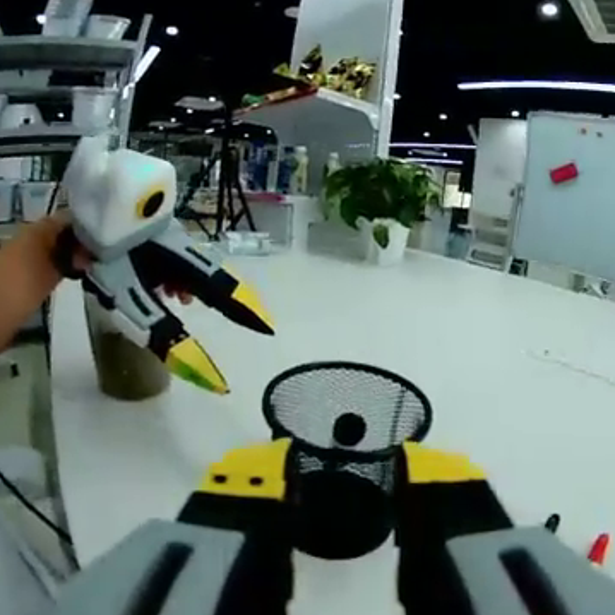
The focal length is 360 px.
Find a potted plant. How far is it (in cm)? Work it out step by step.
Pixel: (379, 194)
Edges: (351, 164), (410, 228)
Span in pixels = sqrt((410 - 351)^2 + (228 - 164)^2) = 87 px
True span: about 25.4 cm
Distance = focal length * true span / span in pixels = 360 * 25.4 / 87 = 105.1 cm
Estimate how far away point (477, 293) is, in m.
0.820
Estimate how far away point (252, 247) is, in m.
0.996
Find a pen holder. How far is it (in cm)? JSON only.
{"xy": [345, 415], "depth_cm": 14.2}
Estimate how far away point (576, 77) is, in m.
2.982
